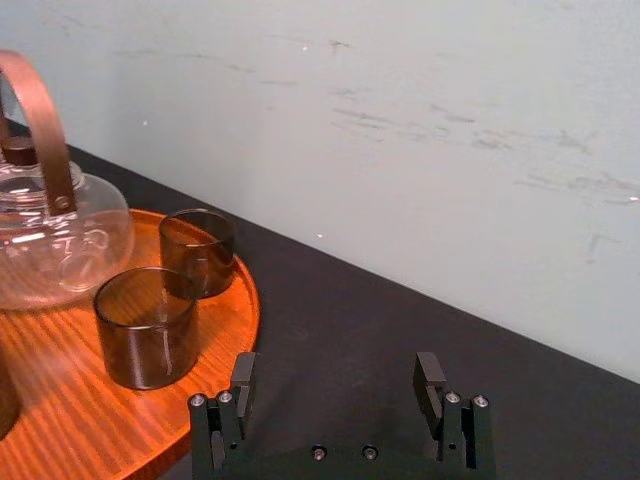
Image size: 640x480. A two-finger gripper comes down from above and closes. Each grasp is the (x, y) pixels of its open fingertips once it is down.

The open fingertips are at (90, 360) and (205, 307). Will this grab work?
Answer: Yes

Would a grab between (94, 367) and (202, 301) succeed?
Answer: Yes

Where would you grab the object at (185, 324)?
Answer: [[80, 337], [212, 317]]

